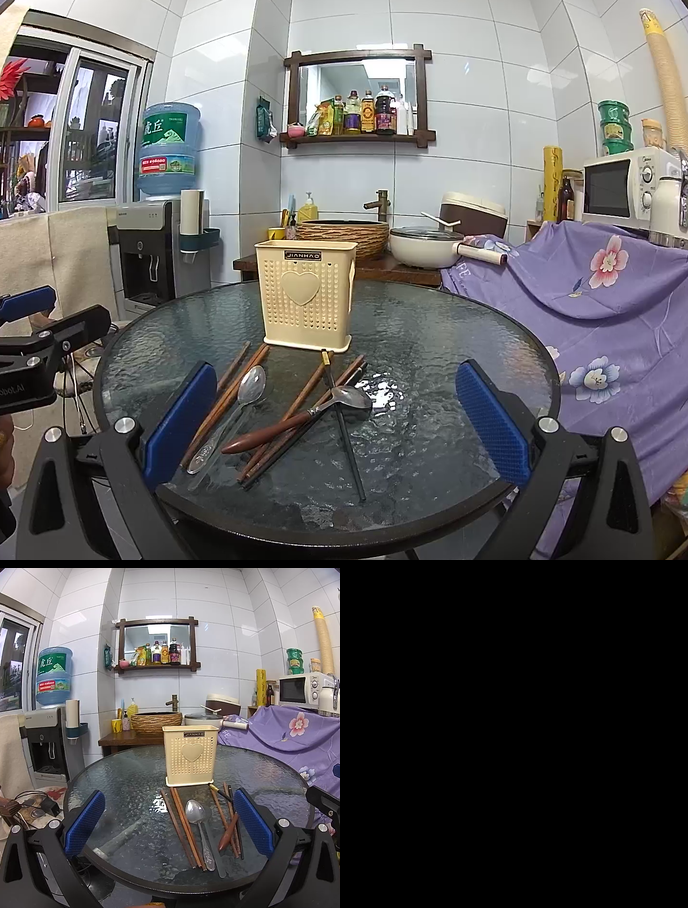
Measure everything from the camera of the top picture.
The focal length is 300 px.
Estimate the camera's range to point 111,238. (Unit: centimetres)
96.8
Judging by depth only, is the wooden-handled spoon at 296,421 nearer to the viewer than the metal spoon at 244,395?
yes
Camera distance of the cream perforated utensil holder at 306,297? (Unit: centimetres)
42.0
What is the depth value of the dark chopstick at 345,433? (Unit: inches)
10.4
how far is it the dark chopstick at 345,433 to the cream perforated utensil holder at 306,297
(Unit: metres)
0.208
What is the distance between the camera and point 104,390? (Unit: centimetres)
26.9
